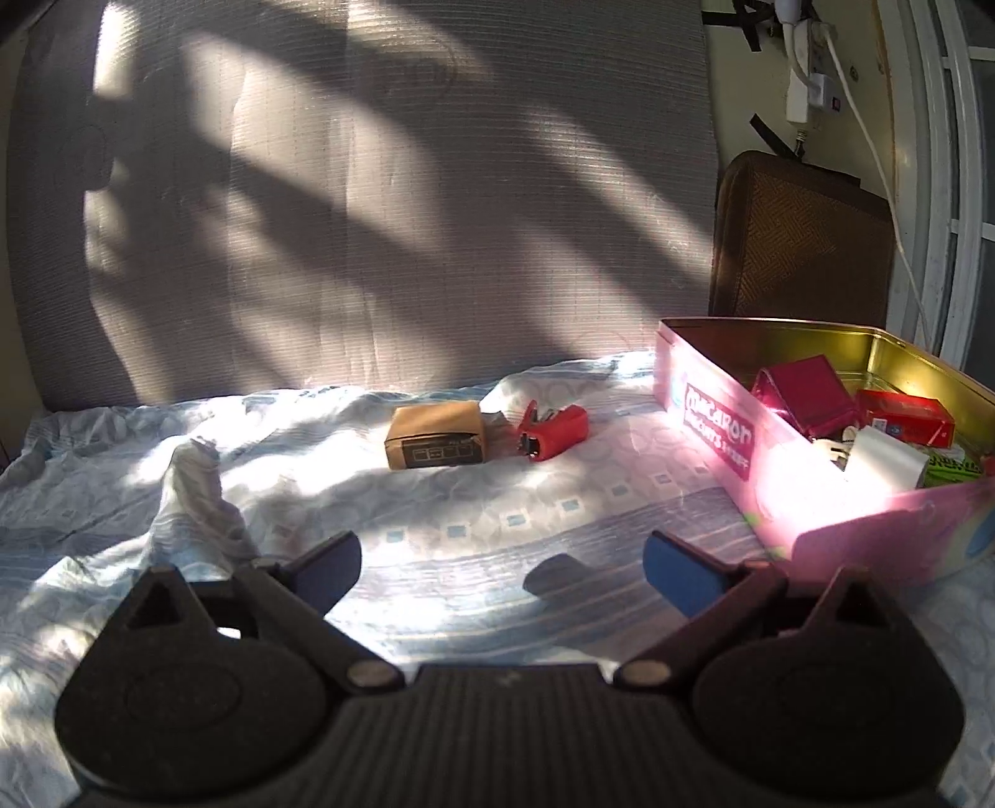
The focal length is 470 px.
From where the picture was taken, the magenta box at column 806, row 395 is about 31.3 centimetres away.
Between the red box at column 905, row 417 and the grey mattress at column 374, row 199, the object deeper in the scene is the grey mattress.
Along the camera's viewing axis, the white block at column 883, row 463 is 21.0 centimetres out.
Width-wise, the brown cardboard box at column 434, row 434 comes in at 6.6 centimetres.
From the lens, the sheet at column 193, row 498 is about 24.5 centimetres away.
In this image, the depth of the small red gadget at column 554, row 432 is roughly 31.4 centimetres.
